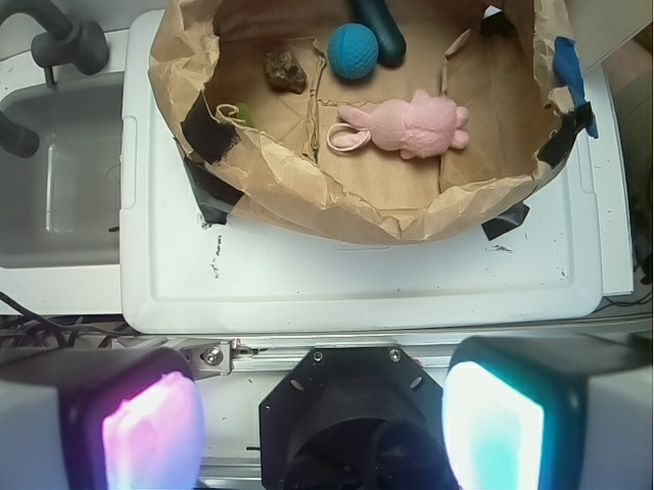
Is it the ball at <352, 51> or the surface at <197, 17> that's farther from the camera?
the ball at <352, 51>
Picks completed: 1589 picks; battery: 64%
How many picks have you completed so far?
I have completed 1589 picks.
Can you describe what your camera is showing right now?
I see a brown paper-lined container holding a few small objects, set on a white surface next to a grey sink, with my two glowing fingers at the bottom.
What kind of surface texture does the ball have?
Dimpled, like a golf ball
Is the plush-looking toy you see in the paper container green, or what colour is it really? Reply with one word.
Pink
